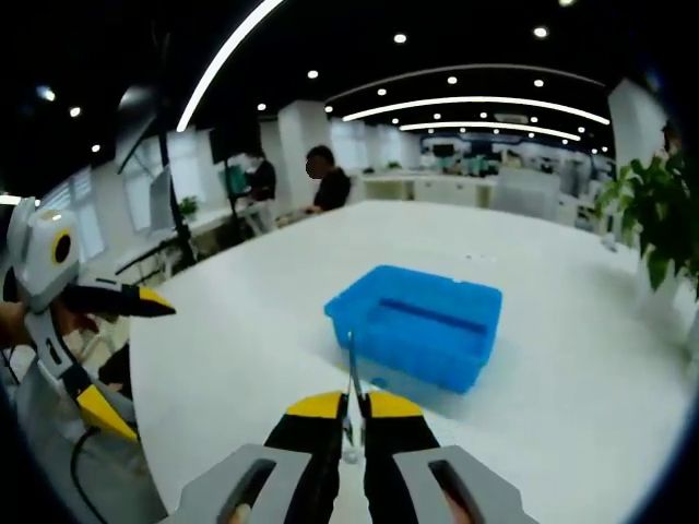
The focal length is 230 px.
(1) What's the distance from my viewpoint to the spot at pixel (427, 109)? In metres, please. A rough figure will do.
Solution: Roughly 4.18 metres.
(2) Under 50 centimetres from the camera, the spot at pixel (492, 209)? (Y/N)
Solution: N.
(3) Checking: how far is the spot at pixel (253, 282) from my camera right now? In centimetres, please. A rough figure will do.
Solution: I'd estimate 45 centimetres.
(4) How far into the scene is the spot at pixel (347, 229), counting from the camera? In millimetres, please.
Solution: 704 millimetres or so.
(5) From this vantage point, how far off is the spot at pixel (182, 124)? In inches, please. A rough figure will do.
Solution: It's 95 inches away.
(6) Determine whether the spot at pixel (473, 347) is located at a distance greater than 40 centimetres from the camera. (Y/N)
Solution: N.
